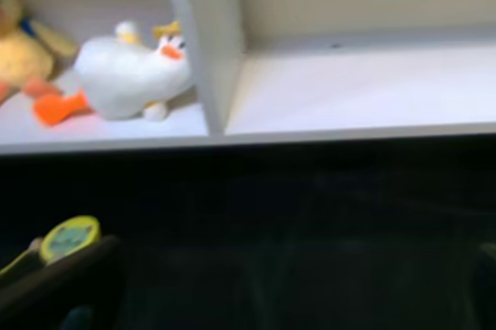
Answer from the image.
Input: As the image shows it, is the white duck plush near (135, 76) left or right of the yellow duck plush near (7, 42)?
Output: right
Input: Would the fingertips undershoot the level of the yellow duck plush near (7, 42) were the gripper moved 0.7 m forward along its axis? Yes or no?
Output: no
